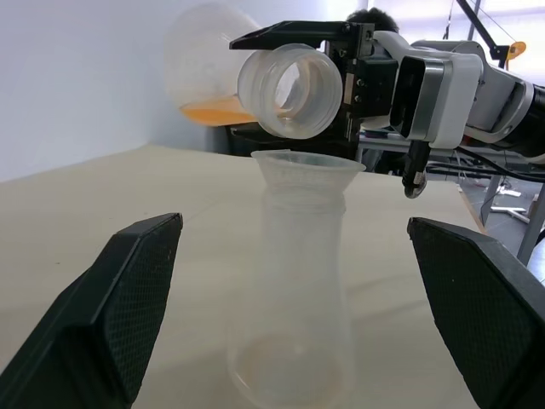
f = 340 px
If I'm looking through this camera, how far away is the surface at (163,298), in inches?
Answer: 3.4 in
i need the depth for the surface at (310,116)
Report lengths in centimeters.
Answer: 19.3 cm
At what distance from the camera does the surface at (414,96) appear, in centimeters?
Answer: 18.2 cm
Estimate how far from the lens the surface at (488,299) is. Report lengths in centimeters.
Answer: 6.7 cm
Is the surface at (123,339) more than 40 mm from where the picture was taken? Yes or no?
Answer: Yes
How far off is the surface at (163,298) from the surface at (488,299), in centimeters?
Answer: 7.3 cm
